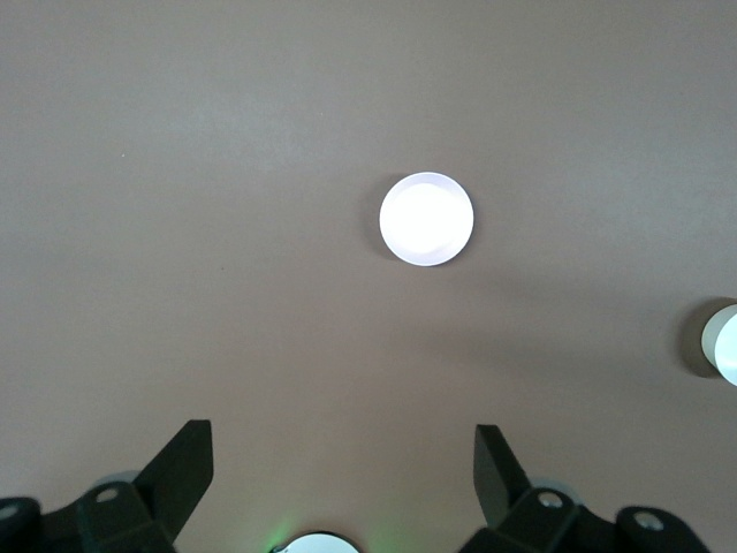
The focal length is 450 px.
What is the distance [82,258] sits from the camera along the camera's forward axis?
653mm

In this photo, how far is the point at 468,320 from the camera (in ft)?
2.096

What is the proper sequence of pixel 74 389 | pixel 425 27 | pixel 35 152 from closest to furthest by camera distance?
pixel 425 27 → pixel 35 152 → pixel 74 389

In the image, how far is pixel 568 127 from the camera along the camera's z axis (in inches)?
23.24

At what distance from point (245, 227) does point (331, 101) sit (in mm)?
210

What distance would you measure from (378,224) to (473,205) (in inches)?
5.27

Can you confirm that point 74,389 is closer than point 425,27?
No

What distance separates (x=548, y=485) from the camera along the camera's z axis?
26.45 inches

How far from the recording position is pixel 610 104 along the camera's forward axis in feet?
1.912

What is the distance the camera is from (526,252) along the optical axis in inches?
24.39

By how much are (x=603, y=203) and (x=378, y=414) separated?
437mm

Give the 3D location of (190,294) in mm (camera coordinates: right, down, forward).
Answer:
(-266, 19, 653)

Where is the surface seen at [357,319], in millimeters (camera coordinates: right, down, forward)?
(-21, 55, 647)

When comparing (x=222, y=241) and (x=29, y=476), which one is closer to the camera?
(x=222, y=241)

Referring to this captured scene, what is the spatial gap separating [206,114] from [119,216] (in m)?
0.195

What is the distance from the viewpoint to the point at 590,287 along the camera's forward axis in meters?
0.622

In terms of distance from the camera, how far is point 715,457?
648 mm
